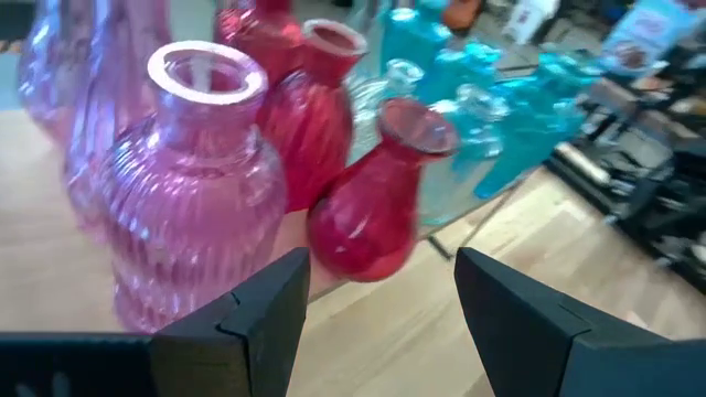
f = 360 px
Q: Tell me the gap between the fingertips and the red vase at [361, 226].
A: ~3.3 in
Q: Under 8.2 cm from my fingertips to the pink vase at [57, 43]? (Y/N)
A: N
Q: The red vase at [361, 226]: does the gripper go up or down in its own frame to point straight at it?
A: down
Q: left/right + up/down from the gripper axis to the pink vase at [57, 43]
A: 5.7 in to the left, 2.7 in up
